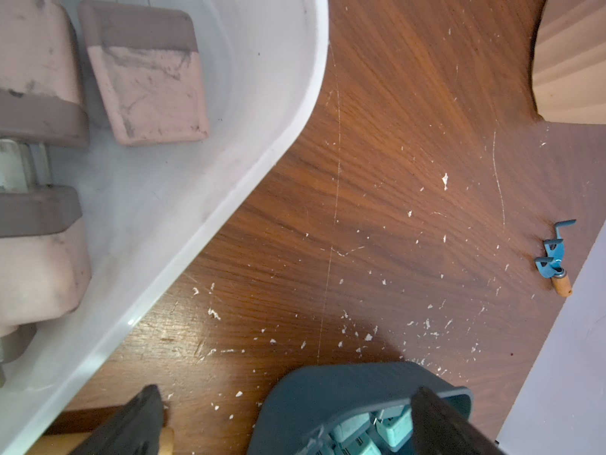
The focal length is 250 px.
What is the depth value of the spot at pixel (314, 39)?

10.0 centimetres

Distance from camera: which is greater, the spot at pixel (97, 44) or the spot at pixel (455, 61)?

The spot at pixel (455, 61)

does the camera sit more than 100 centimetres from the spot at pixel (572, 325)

No

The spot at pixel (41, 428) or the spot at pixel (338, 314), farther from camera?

The spot at pixel (338, 314)

